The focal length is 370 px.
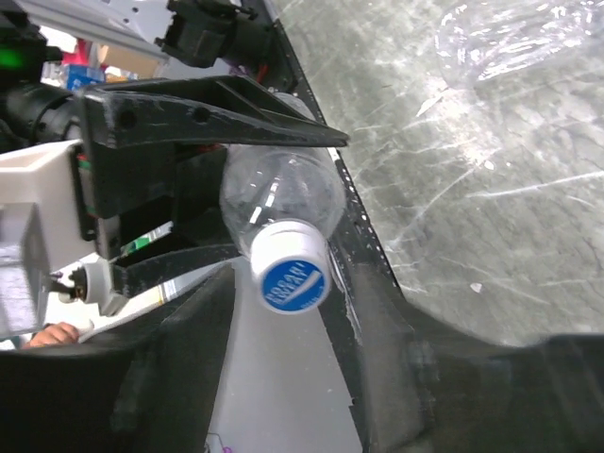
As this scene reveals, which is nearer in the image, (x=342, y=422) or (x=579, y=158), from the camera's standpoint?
(x=579, y=158)

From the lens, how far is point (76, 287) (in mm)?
967

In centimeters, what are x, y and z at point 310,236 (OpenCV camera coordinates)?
(0.0, 0.5, 14.4)

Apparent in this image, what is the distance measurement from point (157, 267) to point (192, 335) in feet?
0.383

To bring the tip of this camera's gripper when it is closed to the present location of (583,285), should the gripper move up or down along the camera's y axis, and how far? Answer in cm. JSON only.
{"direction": "down", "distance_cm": 2.6}

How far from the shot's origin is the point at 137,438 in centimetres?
6.8

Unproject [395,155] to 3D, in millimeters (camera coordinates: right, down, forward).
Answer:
(90, -72, 385)

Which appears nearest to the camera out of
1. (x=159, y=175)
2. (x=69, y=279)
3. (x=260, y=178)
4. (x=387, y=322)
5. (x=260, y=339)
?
(x=387, y=322)

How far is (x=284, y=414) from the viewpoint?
50.3 centimetres

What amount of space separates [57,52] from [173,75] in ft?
1.880

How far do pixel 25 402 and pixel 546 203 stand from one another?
0.328m

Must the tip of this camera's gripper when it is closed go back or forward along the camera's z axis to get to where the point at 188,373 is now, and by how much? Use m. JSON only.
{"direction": "back", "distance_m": 0.062}

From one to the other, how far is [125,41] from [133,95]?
0.700 metres

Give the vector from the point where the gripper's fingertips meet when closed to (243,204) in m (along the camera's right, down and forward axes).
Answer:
(-0.025, -0.028, 0.026)

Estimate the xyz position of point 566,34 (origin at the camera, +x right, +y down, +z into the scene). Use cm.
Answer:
(19.4, -14.3, 27.7)

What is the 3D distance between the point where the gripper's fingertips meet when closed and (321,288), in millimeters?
16

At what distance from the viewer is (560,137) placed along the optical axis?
0.279m

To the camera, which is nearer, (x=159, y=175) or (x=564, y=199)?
(x=159, y=175)

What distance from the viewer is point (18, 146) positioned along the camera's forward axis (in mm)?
205

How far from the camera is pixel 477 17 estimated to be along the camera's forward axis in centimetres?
32.5

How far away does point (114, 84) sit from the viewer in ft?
0.497

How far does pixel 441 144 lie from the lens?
13.74 inches

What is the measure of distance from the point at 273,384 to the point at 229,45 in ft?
1.535

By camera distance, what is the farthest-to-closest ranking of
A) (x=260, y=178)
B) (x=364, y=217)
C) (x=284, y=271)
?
(x=364, y=217) → (x=260, y=178) → (x=284, y=271)

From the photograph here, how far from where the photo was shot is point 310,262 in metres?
0.133

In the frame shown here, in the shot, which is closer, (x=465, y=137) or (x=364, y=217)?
(x=465, y=137)

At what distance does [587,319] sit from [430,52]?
10.50 inches
